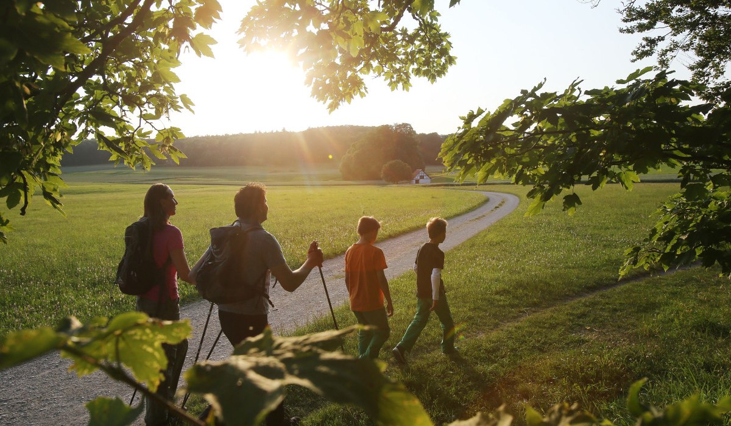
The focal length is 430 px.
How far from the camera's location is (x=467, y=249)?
1506 cm

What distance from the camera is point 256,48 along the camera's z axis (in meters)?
3.69

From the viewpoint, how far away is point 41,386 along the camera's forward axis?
5961 millimetres

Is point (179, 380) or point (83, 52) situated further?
point (179, 380)

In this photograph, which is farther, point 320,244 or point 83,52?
point 320,244

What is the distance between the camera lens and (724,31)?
31.5 ft

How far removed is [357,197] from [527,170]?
3904 centimetres

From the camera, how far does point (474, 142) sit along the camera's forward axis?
3160 mm

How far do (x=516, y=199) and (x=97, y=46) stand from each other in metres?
37.7

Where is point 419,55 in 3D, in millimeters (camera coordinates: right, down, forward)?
(813, -2378, 6520)

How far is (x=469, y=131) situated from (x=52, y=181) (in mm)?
3467

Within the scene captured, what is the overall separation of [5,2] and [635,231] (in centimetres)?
1979

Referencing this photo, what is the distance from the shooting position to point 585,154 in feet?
8.61

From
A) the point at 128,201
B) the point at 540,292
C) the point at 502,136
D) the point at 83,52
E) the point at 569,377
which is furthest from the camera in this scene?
the point at 128,201

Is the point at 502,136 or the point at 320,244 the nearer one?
the point at 502,136

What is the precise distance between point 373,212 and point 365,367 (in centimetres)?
2816

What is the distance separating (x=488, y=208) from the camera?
30.7 m

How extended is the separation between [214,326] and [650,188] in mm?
45135

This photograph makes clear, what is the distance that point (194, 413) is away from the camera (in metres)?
5.01

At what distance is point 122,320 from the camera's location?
1.89 feet

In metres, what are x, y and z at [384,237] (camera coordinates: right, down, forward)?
(0.80, 1.07, 18.52)

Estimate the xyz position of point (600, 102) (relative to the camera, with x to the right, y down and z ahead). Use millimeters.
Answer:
(1556, -729, 2859)

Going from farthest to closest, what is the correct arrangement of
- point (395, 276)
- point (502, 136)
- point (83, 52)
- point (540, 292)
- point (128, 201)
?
point (128, 201) > point (395, 276) > point (540, 292) > point (502, 136) > point (83, 52)
